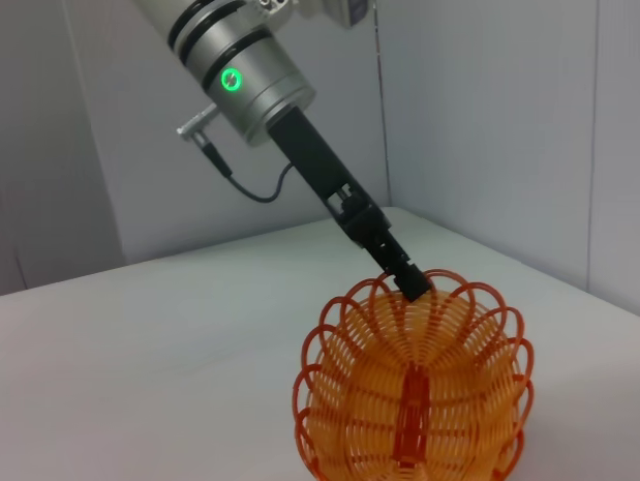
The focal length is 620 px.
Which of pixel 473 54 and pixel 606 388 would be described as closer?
pixel 606 388

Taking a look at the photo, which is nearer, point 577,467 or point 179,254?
point 577,467

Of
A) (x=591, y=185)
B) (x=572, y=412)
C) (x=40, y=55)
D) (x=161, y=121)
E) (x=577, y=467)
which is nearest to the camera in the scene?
(x=577, y=467)

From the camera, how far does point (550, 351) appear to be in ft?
1.673

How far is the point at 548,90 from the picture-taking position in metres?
0.589

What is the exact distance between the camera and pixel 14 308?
2.407 ft

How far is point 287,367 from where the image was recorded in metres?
0.535

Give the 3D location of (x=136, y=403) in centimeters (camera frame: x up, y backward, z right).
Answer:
(-13.2, -51.0, -14.7)

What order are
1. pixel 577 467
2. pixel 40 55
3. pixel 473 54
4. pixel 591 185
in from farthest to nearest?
1. pixel 40 55
2. pixel 473 54
3. pixel 591 185
4. pixel 577 467

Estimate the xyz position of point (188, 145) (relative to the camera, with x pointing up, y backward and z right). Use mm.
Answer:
(126, -831, -173)

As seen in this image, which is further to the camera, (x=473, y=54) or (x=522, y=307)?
(x=473, y=54)

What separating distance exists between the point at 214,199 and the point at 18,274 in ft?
1.580

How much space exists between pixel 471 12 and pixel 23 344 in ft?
1.886

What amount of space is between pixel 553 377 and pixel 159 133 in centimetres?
56.6

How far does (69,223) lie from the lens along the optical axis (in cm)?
112.1

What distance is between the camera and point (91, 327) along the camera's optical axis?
659 mm

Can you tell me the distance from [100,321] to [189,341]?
12.8cm

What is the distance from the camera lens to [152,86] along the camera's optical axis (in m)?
0.794

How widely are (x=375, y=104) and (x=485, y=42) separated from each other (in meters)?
0.257

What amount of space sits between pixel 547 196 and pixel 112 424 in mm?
452

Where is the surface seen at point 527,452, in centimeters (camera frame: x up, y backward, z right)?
(-13.6, -40.1, 13.3)

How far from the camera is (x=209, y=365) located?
1.819 ft

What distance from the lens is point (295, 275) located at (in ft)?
2.388
